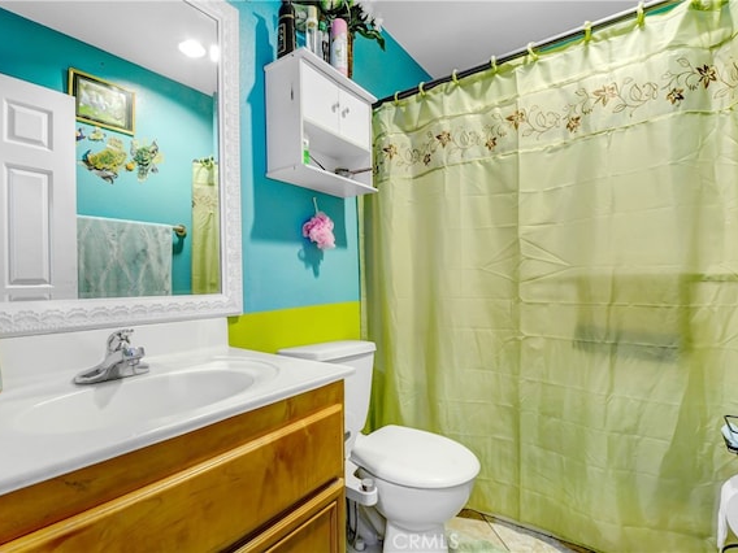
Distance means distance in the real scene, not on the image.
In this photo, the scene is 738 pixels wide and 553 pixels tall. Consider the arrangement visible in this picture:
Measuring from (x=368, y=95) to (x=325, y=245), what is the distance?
0.65 meters

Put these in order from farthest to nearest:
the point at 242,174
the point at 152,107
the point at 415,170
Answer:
the point at 415,170
the point at 242,174
the point at 152,107

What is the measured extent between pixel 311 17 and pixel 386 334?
132 centimetres

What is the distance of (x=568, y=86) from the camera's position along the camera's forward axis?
4.69 feet

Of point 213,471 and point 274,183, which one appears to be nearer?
point 213,471

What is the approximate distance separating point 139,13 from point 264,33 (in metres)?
0.44

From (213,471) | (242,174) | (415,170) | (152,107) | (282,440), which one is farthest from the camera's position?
(415,170)

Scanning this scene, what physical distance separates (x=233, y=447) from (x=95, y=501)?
22 centimetres

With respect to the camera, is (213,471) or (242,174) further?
(242,174)

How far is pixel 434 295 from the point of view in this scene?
1.72 metres

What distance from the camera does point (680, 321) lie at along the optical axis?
1.29 metres

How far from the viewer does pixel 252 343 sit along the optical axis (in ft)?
4.22

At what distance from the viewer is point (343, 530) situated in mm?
962

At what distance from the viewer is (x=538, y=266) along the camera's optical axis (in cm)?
149

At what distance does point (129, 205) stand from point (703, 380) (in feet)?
6.01

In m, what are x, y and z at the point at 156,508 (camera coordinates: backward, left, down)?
(-0.57, 0.33, 0.36)

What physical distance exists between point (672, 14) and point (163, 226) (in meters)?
1.75

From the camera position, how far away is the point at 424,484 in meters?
1.15

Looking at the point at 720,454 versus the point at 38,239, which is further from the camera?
the point at 720,454

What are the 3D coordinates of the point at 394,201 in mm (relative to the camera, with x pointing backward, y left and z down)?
(-1774, -115, -349)

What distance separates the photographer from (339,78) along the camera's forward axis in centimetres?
142

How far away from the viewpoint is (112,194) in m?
0.97

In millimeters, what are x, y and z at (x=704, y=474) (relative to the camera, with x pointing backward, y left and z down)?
(-1257, -1078, 638)
